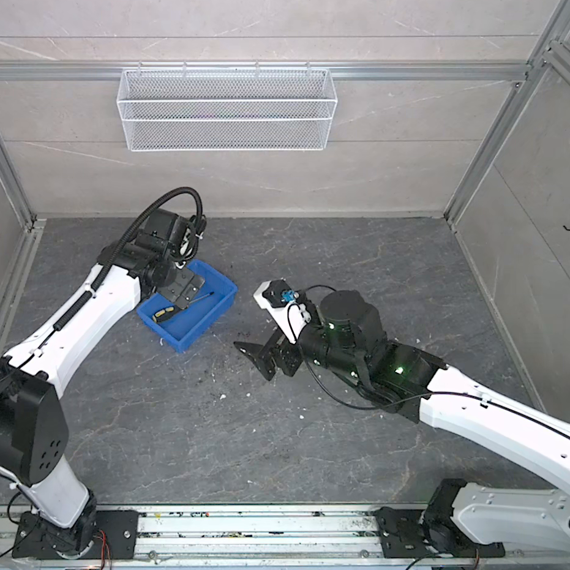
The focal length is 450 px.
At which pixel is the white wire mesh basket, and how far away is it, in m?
(155, 117), 0.959 m
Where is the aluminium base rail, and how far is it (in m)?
(200, 551), 0.740 m
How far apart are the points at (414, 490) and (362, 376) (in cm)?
39.2
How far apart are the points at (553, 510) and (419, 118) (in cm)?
81.7
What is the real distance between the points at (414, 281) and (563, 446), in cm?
69.4
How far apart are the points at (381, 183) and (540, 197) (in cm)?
35.7
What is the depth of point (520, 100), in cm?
97.3
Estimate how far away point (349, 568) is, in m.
0.723
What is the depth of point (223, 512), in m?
0.784
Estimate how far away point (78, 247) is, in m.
1.167
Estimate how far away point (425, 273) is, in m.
1.119
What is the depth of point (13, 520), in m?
0.749
